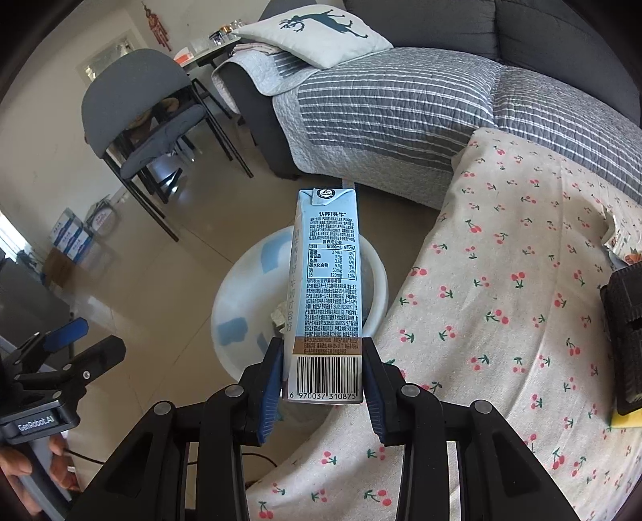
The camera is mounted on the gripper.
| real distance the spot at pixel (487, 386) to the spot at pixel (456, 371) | 2.6 centimeters |
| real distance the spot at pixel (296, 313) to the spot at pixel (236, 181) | 111.4 centimeters |
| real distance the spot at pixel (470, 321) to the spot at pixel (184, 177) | 176.7 centimeters |
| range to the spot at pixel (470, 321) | 15.7 centimeters |
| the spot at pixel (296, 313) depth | 10.9 centimeters |
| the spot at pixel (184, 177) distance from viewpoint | 137.6 centimeters |
